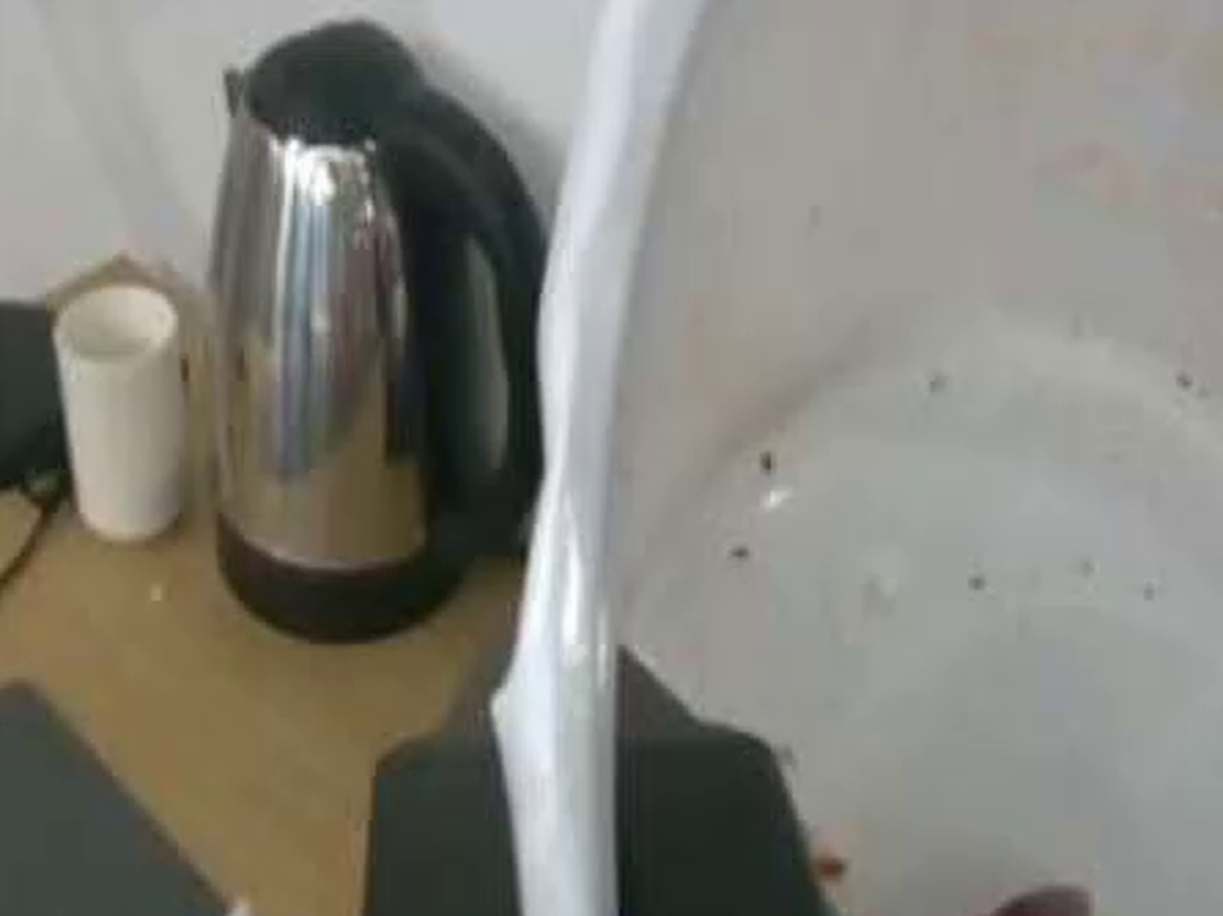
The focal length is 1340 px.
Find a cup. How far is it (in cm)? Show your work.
Location: (116, 335)
Endpoints: (64, 417), (184, 408)
Apparent size = sqrt((184 - 64)^2 + (417 - 408)^2) = 120 px
Real size ≈ 6.8 cm
Depth = focal length * real size / apparent size = 1340 * 6.8 / 120 = 75.9 cm
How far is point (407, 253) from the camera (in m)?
0.67
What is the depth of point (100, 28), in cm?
99.8
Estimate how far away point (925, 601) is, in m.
0.19
